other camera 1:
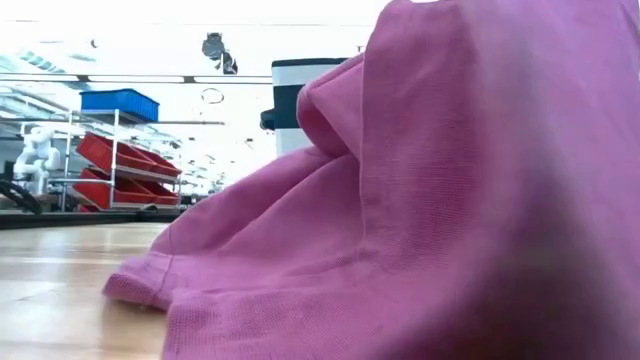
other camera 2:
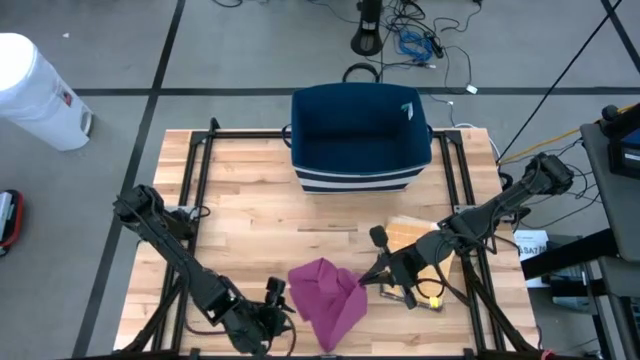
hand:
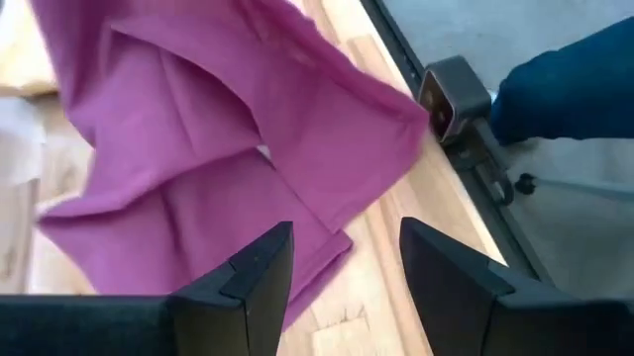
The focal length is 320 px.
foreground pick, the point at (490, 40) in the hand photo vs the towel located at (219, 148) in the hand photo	the towel located at (219, 148) in the hand photo
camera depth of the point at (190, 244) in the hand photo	25 cm
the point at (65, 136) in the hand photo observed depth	33 cm
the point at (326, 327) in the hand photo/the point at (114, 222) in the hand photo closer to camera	the point at (326, 327) in the hand photo
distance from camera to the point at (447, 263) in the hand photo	8 cm
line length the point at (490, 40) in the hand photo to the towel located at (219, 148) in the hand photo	117 cm
